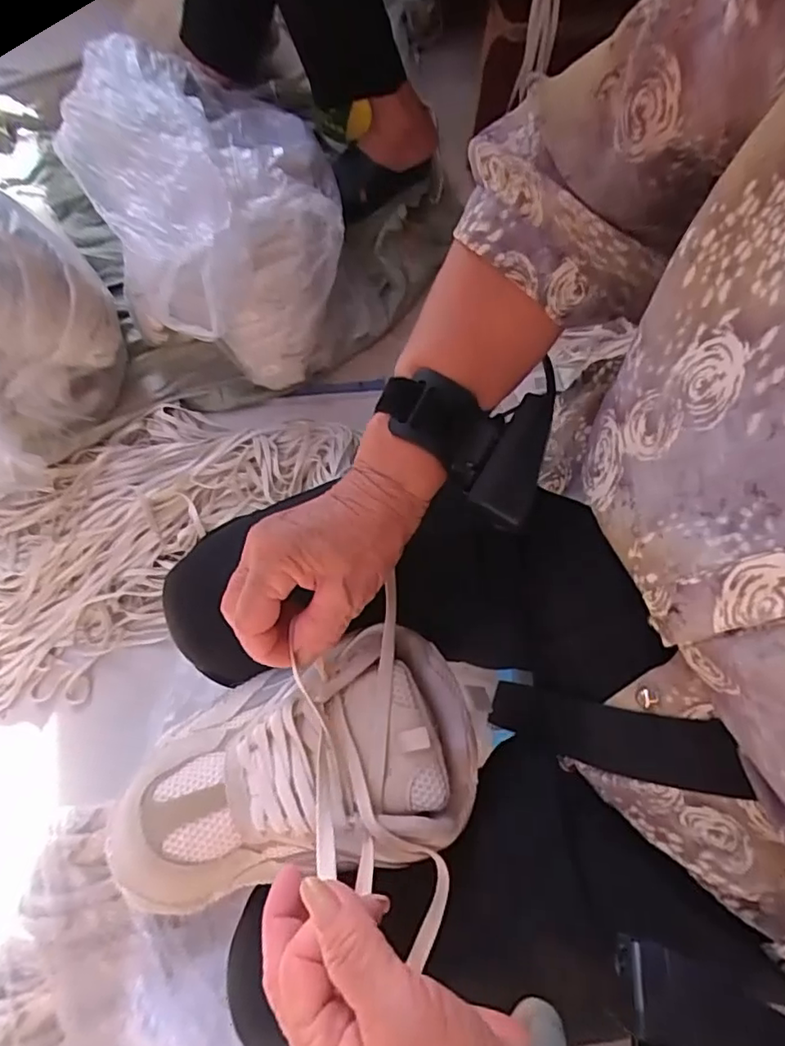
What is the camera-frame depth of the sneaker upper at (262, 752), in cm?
32.9
